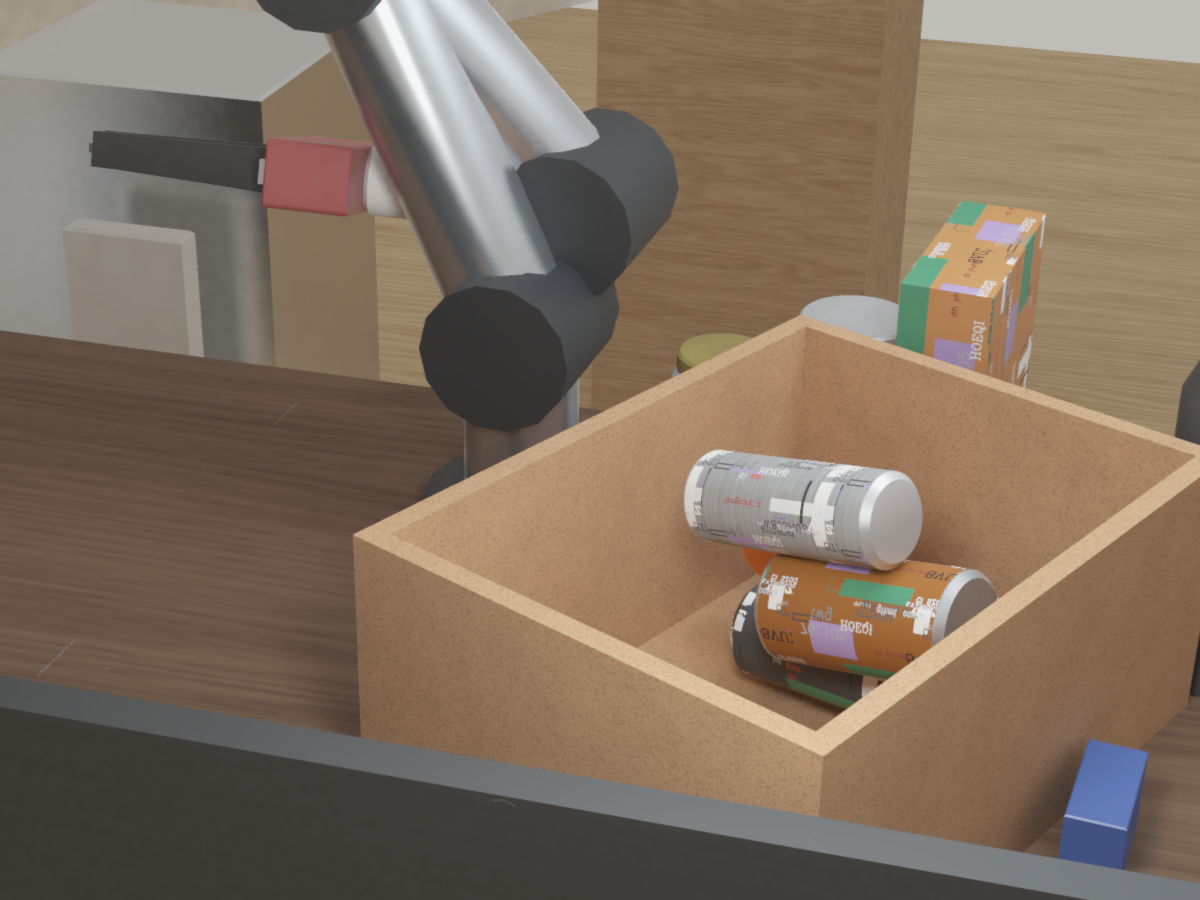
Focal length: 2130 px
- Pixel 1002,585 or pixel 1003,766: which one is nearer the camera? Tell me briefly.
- Pixel 1003,766, it seems.
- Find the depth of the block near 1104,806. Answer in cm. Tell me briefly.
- Roughly 111.7cm from the viewpoint.
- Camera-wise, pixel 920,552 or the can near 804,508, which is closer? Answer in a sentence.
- The closer one is the can near 804,508.
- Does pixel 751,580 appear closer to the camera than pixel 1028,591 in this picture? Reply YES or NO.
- NO
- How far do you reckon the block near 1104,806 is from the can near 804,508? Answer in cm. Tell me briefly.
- Just about 22.1cm.
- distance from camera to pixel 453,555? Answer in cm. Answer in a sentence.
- It's about 116.3cm away.
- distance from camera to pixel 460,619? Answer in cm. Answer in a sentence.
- That's 108.0cm.
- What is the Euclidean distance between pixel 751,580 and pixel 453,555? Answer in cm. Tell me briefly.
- Approximately 30.9cm.
